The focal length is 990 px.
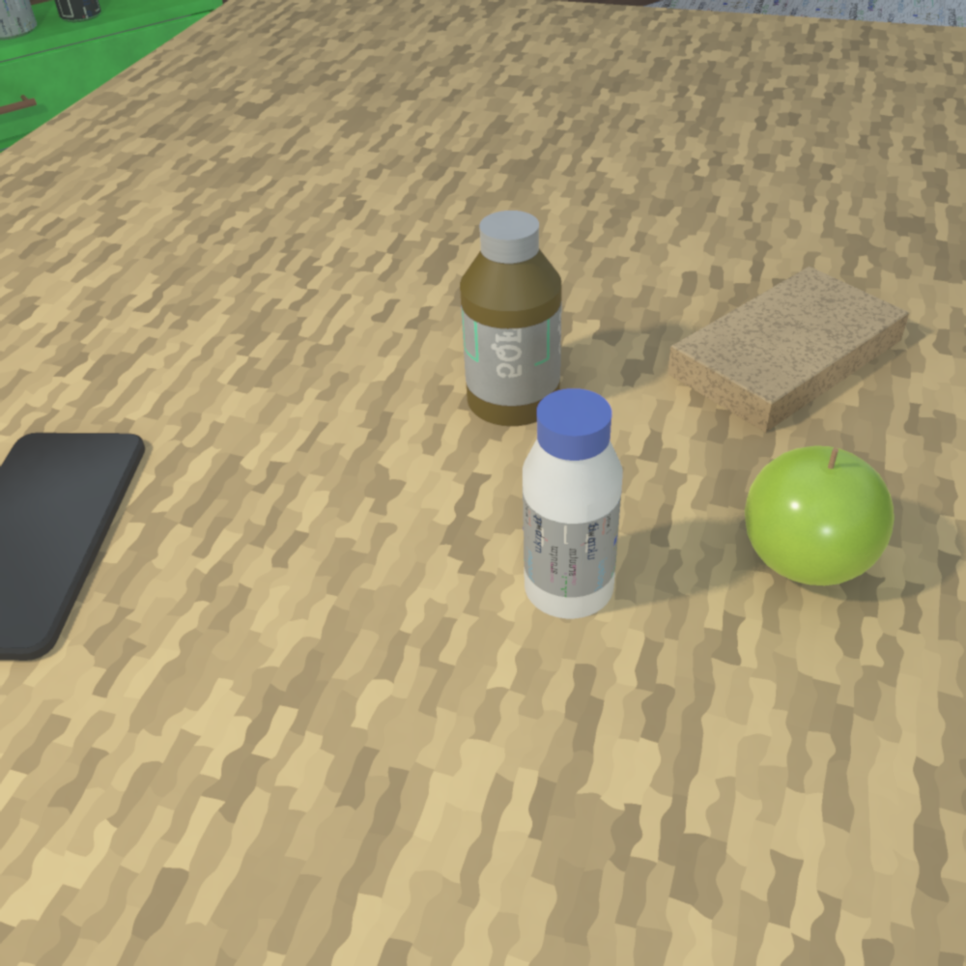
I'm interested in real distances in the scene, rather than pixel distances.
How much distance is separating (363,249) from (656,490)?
30.9 cm

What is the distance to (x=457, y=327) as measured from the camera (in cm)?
62.5

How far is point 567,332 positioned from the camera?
2.023ft

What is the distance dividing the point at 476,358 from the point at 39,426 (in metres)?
0.258

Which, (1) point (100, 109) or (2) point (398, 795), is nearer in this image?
(2) point (398, 795)

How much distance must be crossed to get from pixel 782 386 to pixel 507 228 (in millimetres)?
173

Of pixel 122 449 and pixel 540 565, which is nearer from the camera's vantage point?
pixel 540 565

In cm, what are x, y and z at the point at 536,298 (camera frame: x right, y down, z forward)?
(2.7, -9.4, 50.2)

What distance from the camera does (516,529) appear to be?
0.494 metres

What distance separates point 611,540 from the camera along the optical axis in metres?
0.428

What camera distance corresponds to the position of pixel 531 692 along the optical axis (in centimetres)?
42.3

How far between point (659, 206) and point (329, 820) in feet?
1.702

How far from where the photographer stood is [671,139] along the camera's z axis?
81.1cm

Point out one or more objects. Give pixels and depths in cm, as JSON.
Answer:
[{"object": "bottle", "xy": [571, 505], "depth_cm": 40.2}, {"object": "phone", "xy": [55, 527], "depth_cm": 49.6}]

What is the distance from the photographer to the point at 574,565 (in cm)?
42.6

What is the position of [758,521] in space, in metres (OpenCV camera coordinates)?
(0.123, 0.017, 0.441)

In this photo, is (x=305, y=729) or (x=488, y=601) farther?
(x=488, y=601)

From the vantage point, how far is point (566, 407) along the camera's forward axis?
397mm
